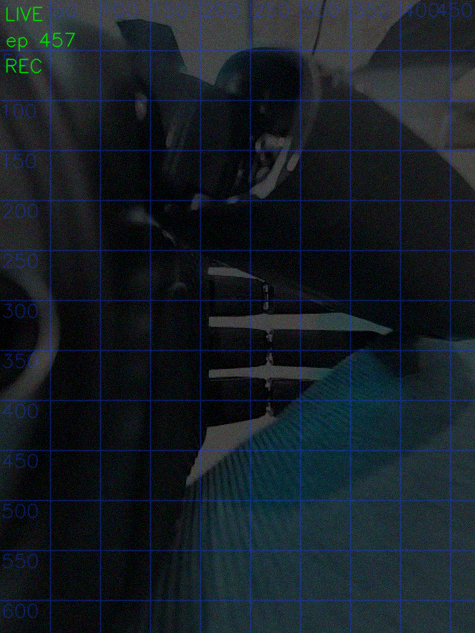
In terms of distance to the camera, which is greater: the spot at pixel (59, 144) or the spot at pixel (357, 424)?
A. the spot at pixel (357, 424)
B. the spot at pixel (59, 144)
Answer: A
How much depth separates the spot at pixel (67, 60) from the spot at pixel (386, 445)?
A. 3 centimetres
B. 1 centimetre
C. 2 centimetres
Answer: A
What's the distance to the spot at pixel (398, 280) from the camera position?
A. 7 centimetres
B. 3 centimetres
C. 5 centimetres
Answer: A
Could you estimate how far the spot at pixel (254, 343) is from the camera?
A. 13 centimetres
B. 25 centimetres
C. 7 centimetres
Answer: A
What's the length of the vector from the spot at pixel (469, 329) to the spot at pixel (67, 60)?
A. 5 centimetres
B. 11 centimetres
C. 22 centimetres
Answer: B
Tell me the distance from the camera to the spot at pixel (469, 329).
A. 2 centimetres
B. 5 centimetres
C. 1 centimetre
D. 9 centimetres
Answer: D
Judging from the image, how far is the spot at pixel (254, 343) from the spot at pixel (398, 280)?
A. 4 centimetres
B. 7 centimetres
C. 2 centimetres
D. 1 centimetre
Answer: B
